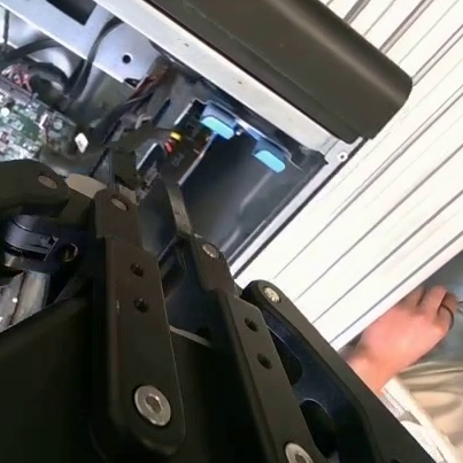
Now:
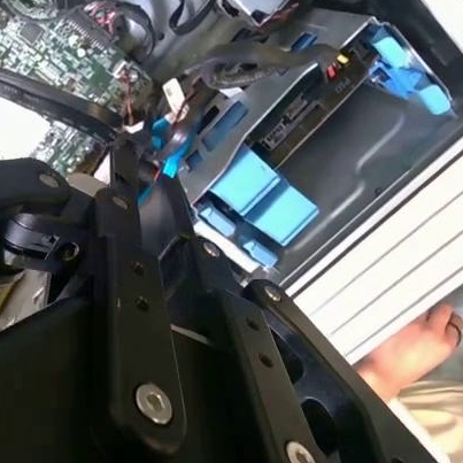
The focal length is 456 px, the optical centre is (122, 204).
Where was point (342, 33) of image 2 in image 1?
[179, 110]
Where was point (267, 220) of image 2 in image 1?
hidden
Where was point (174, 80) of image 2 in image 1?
[82, 134]
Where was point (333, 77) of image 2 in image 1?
[171, 152]
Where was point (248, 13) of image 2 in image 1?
[121, 80]
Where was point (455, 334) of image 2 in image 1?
[448, 318]
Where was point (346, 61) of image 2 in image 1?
[179, 137]
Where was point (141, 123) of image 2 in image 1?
hidden
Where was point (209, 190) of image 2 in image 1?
hidden
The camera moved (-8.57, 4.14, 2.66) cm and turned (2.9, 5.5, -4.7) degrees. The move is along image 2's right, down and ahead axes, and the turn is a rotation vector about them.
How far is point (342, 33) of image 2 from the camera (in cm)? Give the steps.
Match in image 1: (179, 110)
Lens distortion: small
Corrected for the turn = (179, 110) rotated by (-2.9, -5.5, 4.7) degrees = (141, 138)
Parallax in x = 141 − 342 = -201 px
Pixels from centre = 141 − 122 = 19 px
Depth = (focal length × move right − pixels from centre × move ahead) / parallax = (456 × (-8.57) − 19 × 2.66) / (-201) = (-3907.92 − 50.54) / (-201) = -3958.46 / (-201) = 19.7 cm
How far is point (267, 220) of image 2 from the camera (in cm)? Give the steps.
Match in image 1: hidden, so can't triangulate
Depth by eye ≈ 22.5 cm
